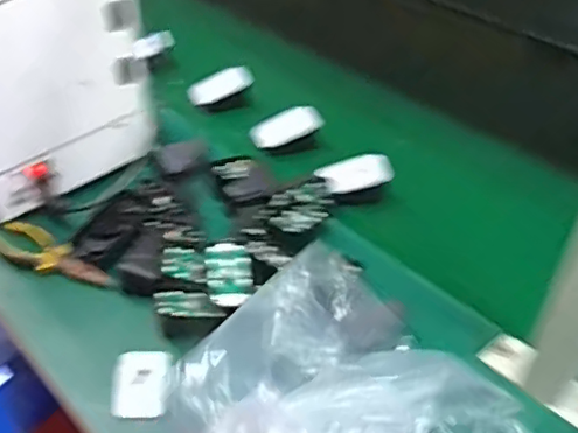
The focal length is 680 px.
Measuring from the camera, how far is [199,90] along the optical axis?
0.90 m

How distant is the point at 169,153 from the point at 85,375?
278mm

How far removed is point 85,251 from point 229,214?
0.16 m

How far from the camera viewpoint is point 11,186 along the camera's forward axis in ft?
2.31

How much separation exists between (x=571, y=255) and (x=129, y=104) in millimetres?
482

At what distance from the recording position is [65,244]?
2.302 feet

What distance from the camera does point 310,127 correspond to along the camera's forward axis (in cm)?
83.3

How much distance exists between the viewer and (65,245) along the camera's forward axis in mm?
700

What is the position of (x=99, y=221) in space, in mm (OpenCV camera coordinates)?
(-208, 5, 716)

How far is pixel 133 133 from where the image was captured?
2.602 feet

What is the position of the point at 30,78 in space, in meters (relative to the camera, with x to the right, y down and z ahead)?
(-0.266, -0.142, 0.670)

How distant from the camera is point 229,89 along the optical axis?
2.969 ft

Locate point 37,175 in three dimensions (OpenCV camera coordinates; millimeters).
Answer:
(-280, -46, 722)

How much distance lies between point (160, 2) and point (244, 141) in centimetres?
91.4

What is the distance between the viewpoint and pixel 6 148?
68.3cm

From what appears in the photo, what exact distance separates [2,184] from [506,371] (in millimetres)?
523

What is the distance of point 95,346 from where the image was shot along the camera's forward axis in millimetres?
656
